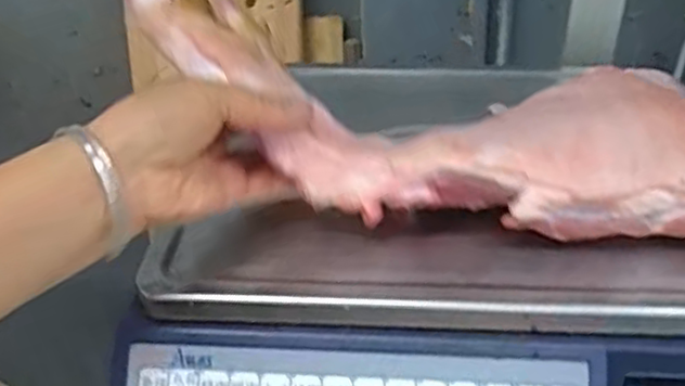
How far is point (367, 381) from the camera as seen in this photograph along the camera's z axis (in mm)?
413

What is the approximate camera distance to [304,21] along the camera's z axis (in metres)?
1.002

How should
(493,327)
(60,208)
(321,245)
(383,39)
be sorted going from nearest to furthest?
1. (60,208)
2. (493,327)
3. (321,245)
4. (383,39)

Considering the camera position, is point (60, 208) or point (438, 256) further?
point (438, 256)

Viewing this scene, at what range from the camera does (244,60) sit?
449 mm

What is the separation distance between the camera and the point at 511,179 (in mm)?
418

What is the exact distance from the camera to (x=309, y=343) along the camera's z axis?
0.423 metres

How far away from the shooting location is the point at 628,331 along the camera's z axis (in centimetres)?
39.8

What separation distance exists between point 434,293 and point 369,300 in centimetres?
3.6

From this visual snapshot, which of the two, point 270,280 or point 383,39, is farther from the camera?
point 383,39

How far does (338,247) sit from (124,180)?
0.441 feet

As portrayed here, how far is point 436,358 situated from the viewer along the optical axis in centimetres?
41.1

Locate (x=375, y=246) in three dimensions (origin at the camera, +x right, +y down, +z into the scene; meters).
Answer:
(0.020, 0.033, 0.459)

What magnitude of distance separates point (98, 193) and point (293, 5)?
62.8 cm

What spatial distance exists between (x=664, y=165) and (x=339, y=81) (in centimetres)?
28.7

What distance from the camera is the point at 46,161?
0.374 meters

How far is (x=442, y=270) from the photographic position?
17.17 inches

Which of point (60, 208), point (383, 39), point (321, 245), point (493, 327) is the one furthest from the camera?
point (383, 39)

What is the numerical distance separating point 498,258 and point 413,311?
6.3 cm

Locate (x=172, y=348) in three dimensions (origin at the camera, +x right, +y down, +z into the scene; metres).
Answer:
(-0.096, 0.089, 0.434)

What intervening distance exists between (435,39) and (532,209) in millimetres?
528

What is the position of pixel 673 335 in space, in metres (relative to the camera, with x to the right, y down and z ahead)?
(0.179, 0.077, 0.397)

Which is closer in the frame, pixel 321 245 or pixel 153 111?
pixel 153 111
